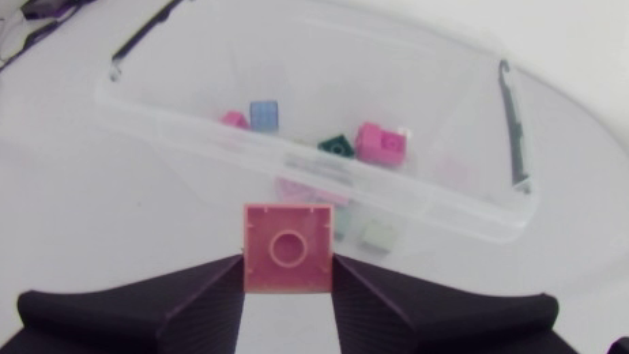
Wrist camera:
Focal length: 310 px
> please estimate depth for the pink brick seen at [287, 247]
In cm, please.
~10.2 cm
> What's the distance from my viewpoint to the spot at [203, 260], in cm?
~28.4 cm
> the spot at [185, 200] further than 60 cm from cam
nope
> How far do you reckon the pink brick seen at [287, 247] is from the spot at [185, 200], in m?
~0.248 m
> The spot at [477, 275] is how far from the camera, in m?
~0.294 m
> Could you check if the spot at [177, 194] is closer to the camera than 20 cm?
nope
